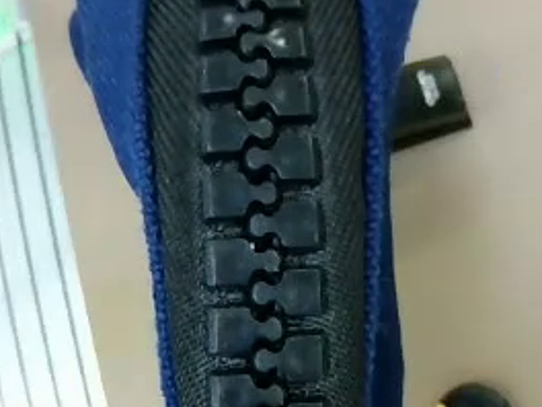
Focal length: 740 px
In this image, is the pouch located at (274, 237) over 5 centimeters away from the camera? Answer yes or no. Yes.
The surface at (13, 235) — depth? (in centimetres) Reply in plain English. The surface at (13, 235) is at a depth of 61.1 centimeters.
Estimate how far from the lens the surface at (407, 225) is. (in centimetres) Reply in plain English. The distance from the camera to the surface at (407, 225) comes out to 36.8 centimeters.
